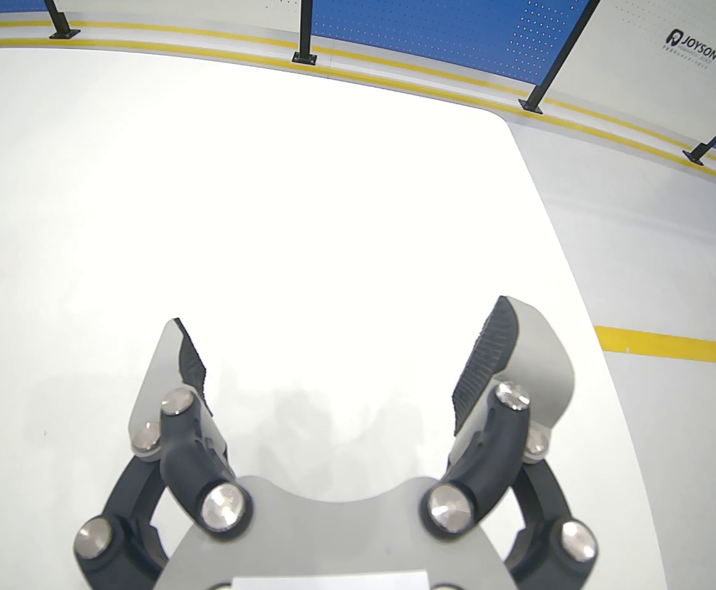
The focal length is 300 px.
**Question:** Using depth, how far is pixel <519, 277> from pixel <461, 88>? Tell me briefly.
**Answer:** Pixel <519, 277> and pixel <461, 88> sit about 206.5 cm from each other.

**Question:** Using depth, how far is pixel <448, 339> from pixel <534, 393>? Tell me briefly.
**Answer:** Pixel <448, 339> and pixel <534, 393> sit about 14.8 cm from each other.

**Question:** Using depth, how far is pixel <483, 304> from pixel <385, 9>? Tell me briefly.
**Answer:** Pixel <483, 304> and pixel <385, 9> sit about 184.4 cm from each other.

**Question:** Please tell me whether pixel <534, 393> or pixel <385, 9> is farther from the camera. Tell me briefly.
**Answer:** Of pixel <534, 393> and pixel <385, 9>, the one with the larger depth is pixel <385, 9>.

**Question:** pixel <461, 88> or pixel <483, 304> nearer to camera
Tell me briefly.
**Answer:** Of pixel <461, 88> and pixel <483, 304>, the shallower in depth is pixel <483, 304>.

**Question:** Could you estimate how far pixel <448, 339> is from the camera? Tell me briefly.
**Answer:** Pixel <448, 339> lies at roughly 22.6 cm from the camera.

